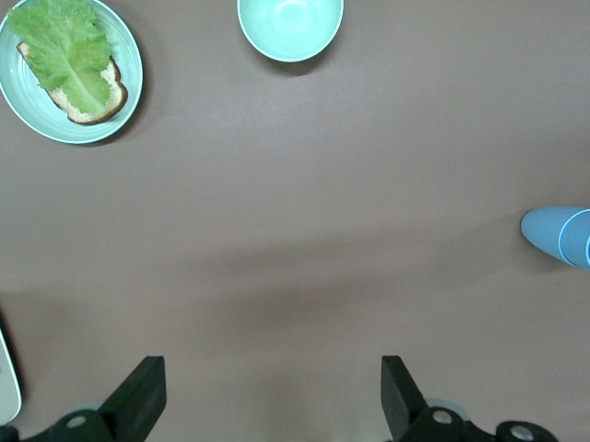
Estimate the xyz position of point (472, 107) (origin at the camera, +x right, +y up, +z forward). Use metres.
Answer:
(0.259, 0.166, 0.535)

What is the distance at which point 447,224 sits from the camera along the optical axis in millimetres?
564

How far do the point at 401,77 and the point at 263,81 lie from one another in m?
0.20

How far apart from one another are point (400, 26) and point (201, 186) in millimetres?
368

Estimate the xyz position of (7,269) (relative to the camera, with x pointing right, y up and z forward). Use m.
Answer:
(-0.455, -0.077, 0.577)

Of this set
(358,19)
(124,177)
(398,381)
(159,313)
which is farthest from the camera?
(159,313)

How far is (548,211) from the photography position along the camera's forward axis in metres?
0.52

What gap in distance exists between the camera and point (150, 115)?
1.763ft

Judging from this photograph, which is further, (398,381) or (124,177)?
(124,177)

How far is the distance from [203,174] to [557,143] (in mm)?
532

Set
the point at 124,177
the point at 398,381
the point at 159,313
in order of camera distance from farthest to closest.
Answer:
1. the point at 159,313
2. the point at 124,177
3. the point at 398,381

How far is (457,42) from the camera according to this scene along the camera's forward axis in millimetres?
519

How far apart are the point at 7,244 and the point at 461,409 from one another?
788mm

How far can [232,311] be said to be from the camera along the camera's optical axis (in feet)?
1.93

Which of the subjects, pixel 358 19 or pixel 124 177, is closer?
pixel 358 19

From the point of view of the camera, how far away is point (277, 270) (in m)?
0.58

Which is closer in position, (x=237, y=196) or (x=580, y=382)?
(x=237, y=196)

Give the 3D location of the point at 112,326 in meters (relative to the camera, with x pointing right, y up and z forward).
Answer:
(-0.298, -0.171, 0.593)

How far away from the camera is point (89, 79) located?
0.50m

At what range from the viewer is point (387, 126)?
0.54 metres

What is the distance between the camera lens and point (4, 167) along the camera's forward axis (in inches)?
21.67

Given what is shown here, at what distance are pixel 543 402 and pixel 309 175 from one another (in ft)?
1.83

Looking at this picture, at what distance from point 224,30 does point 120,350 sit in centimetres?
52.5
